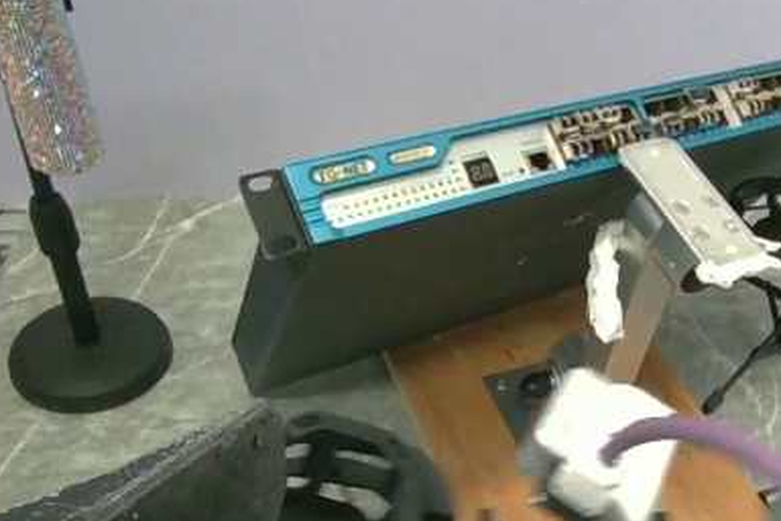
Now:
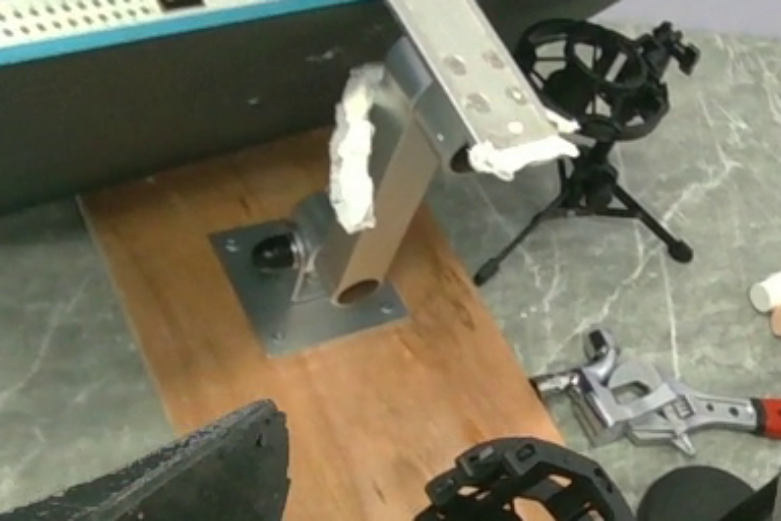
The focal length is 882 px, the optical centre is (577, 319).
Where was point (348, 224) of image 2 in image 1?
[604, 336]
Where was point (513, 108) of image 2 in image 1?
[728, 236]
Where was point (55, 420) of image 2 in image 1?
out of view
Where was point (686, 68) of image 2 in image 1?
out of view
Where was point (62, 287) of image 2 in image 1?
[375, 422]
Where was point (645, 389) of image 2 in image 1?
out of view
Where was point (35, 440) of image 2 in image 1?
out of view
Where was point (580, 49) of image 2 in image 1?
out of view
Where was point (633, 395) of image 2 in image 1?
out of view
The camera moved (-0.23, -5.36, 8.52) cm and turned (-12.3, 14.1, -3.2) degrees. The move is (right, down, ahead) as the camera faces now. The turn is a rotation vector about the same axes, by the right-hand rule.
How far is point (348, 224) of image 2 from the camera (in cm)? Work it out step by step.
In image 1: (604, 336)
Lens distortion: small
Without the rotation = (604, 336) rotated by (12.3, -14.1, 3.2) degrees = (386, 137)
Disparity in y = 137 - 224 = -87 px
Pixels from centre = 137 - 319 = -182 px
Depth = (focal length × move down - pixels from centre × move ahead) / disparity = (882 × (-5.36) - (-182) × 8.52) / (-87) = (-4727.52 - (-1550.64)) / (-87) = -3176.88 / (-87) = 36.5 cm
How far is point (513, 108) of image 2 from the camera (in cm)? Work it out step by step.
In image 1: (728, 236)
Lens distortion: small
Without the rotation = (728, 236) rotated by (12.3, -14.1, 3.2) degrees = (520, 42)
Disparity in y = 42 - 108 = -66 px
Pixels from centre = 42 - 319 = -277 px
Depth = (focal length × move down - pixels from centre × move ahead) / disparity = (882 × (-5.36) - (-277) × 8.52) / (-66) = (-4727.52 - (-2360.04)) / (-66) = -2367.48 / (-66) = 35.9 cm
